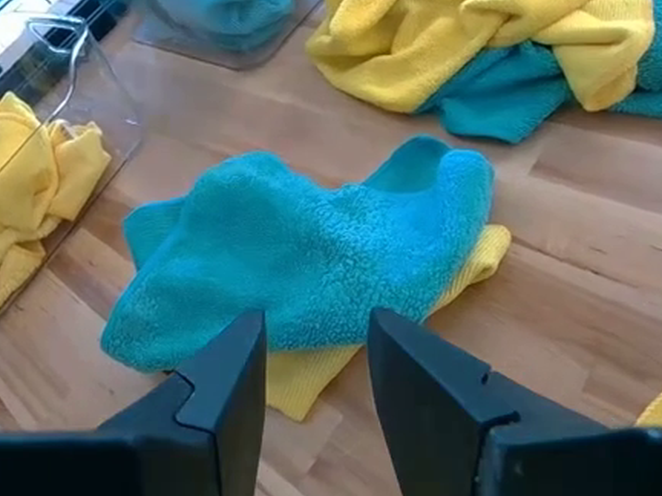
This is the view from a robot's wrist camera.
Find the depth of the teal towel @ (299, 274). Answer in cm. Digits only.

26.1

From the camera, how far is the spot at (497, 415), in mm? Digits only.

65

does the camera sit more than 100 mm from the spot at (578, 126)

yes

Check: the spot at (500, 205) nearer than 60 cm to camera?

yes

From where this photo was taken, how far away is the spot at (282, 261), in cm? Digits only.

26.9

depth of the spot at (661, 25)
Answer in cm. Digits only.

30.7

